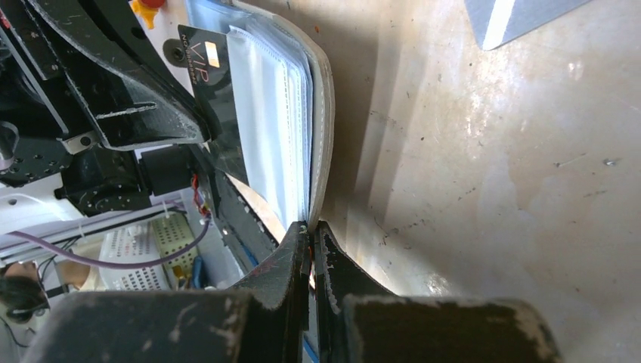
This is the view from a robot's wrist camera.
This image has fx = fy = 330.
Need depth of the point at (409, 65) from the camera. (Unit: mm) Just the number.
96
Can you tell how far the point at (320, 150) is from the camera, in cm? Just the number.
12.2
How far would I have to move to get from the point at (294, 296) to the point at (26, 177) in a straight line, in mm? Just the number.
353
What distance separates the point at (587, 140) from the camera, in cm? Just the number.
6.4
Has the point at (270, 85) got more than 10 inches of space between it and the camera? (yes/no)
no
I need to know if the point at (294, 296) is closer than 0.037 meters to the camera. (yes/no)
no
